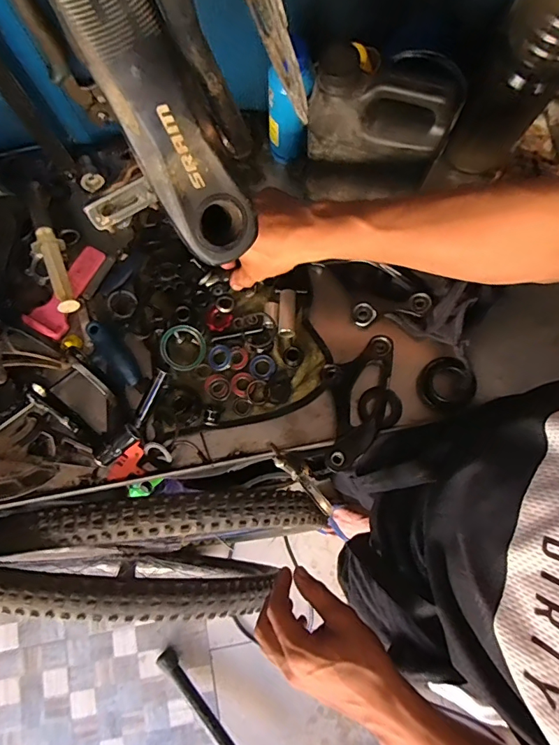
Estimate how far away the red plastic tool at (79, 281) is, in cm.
52.8
